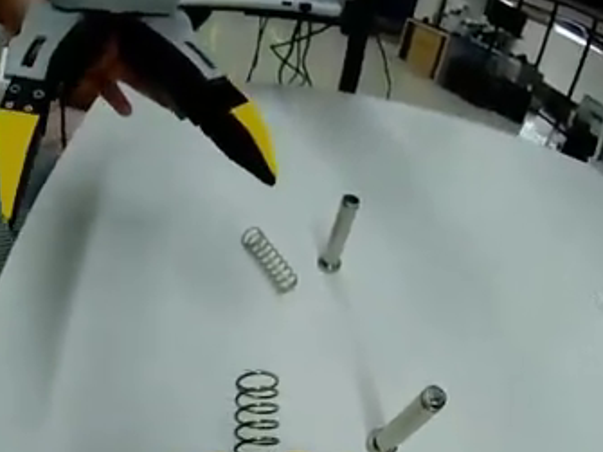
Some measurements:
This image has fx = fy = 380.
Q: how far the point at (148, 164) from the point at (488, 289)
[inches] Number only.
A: 12.9
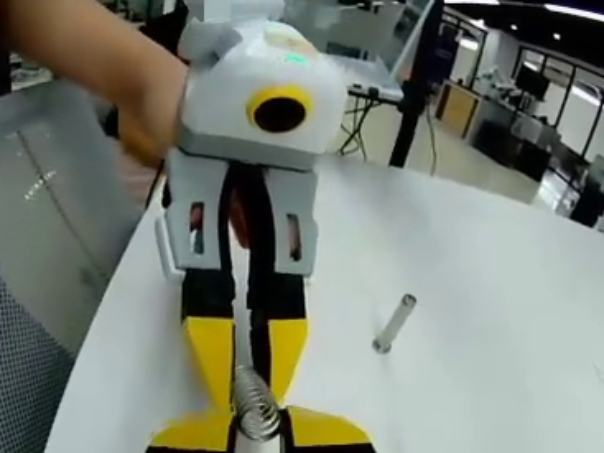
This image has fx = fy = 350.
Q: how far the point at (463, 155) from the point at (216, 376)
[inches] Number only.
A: 178.1
